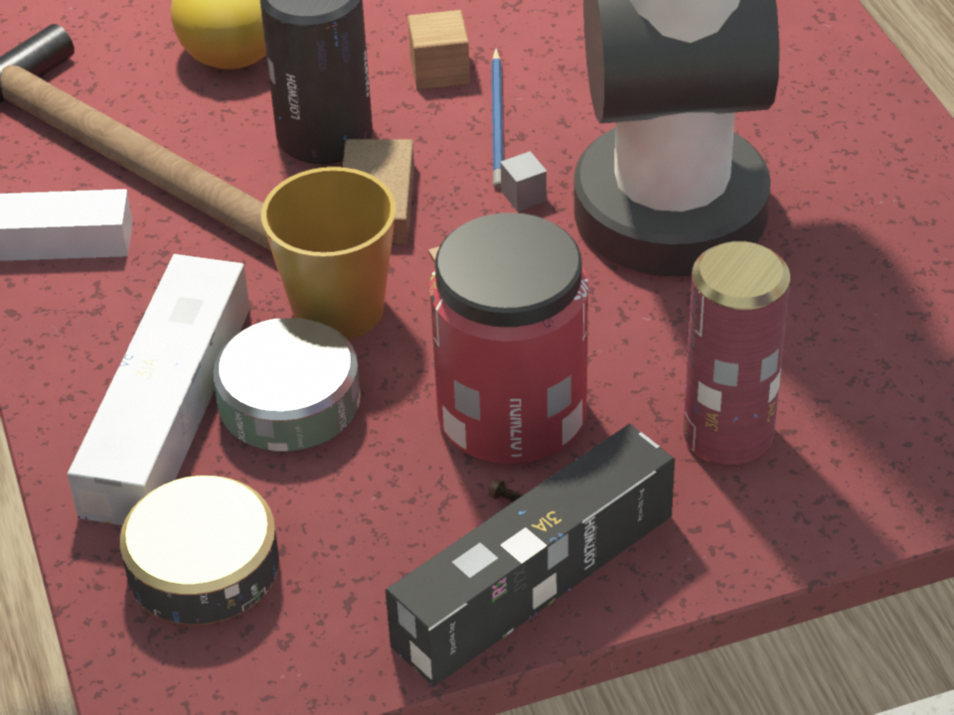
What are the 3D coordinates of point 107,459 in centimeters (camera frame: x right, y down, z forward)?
(-20.8, 5.7, 122.0)

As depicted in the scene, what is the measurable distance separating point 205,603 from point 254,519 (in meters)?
0.055

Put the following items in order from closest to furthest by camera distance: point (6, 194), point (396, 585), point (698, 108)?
1. point (396, 585)
2. point (698, 108)
3. point (6, 194)

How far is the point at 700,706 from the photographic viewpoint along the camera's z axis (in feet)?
6.812

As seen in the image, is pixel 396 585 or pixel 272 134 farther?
pixel 272 134

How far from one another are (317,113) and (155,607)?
39.1 cm

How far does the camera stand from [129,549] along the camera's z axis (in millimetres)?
1179

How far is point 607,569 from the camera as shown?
1.204 meters

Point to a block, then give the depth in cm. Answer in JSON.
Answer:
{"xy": [524, 181], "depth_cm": 140.4}

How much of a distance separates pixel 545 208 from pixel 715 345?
26.5 cm

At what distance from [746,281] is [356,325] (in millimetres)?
273

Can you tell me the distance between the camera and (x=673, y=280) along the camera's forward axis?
136.9cm

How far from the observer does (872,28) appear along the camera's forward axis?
60.99 inches

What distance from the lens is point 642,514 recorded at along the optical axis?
3.951 ft

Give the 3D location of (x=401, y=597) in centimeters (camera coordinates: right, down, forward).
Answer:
(-3.9, 12.5, 113.0)

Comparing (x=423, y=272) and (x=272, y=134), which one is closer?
(x=423, y=272)

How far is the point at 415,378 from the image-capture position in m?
1.314

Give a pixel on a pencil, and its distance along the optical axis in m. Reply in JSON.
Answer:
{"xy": [497, 119], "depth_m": 1.477}

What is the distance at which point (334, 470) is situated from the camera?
4.143ft
